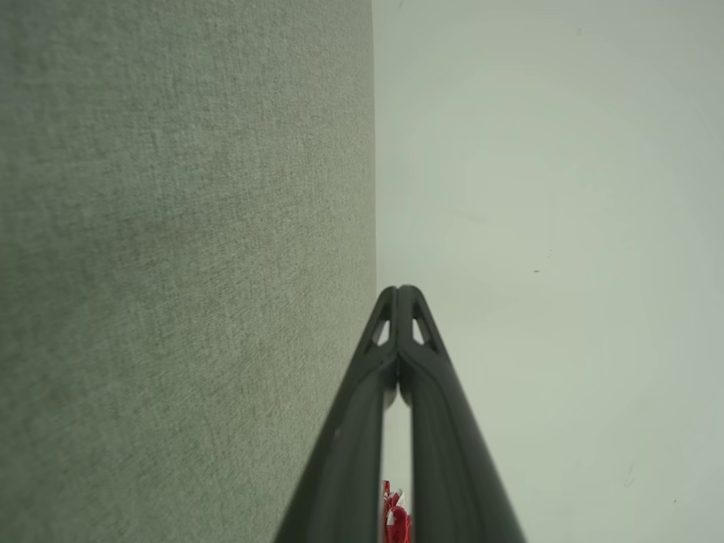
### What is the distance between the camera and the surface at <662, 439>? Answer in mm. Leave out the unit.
347

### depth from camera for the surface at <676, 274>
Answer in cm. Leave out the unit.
28.6

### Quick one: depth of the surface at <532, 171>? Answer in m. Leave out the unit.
0.301

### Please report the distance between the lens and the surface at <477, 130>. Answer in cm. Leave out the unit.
32.5

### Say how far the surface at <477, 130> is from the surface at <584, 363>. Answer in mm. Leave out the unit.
234

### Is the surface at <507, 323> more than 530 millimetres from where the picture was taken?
No

